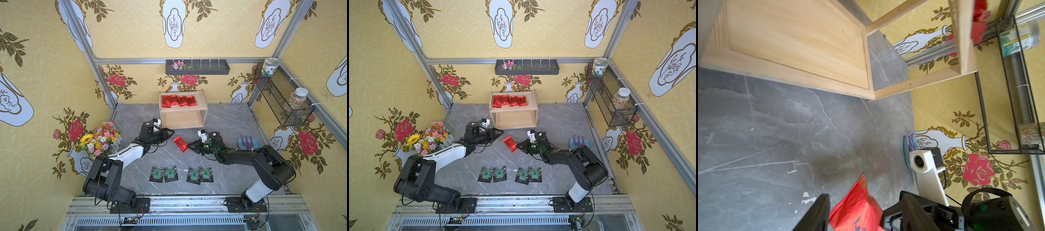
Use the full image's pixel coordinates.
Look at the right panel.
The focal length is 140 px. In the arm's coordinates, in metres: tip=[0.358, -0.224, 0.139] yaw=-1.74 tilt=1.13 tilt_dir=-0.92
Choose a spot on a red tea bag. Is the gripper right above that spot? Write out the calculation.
Red tea bag: at (857, 220)
Spot straight below the gripper: (772, 184)
Gap right in the image ≈ 0.054 m
Gap up in the image ≈ -0.034 m
Image right, in the arm's axes = (cos(yaw), sin(yaw)) = (cos(-1.74), sin(-1.74)) = (-0.168, -0.986)
Image up, in the arm's axes = (-sin(yaw), cos(yaw)) = (0.986, -0.168)
Move = gap right * image right + gap up * image up = 0.054 * (-0.168, -0.986) + (-0.034) * (0.986, -0.168) = (-0.043, -0.048) m
Target = tip + move = (0.358, -0.224) + (-0.043, -0.048) = (0.315, -0.272) m
Distance to move = sqrt((-0.043)^2 + (-0.048)^2) = 0.064 m
Lined up (within 0.02 m)? 0.064 >= 0.02, so no
